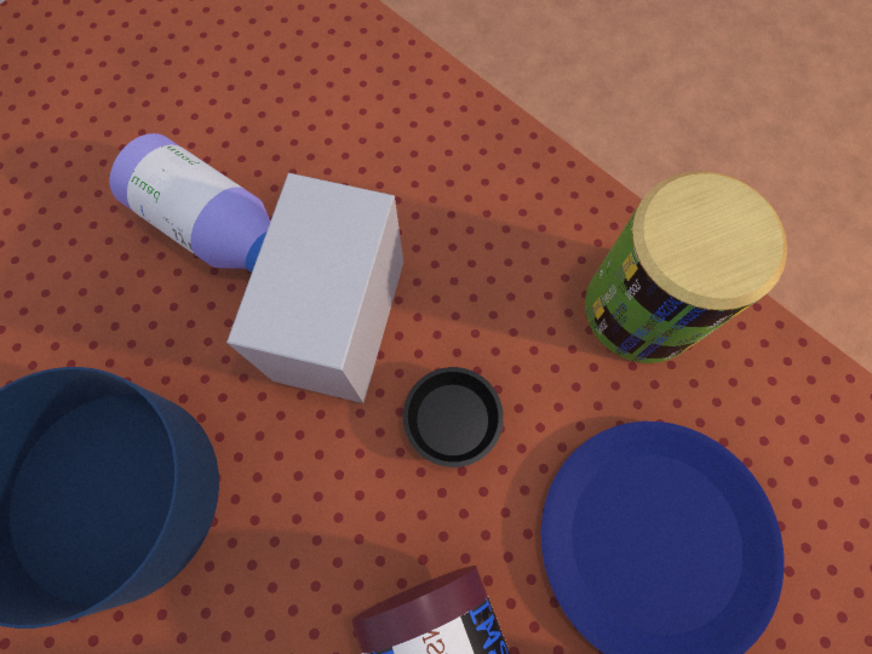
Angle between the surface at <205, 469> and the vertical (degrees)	1
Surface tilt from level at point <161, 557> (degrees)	89
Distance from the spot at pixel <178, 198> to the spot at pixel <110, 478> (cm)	17.3
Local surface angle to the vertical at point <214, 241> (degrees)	41
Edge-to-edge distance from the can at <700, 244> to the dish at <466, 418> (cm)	7.6
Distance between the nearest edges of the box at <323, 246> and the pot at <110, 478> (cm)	5.0
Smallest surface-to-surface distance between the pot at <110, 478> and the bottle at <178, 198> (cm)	8.4
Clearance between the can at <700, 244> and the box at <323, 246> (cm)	12.2
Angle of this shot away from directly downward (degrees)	18
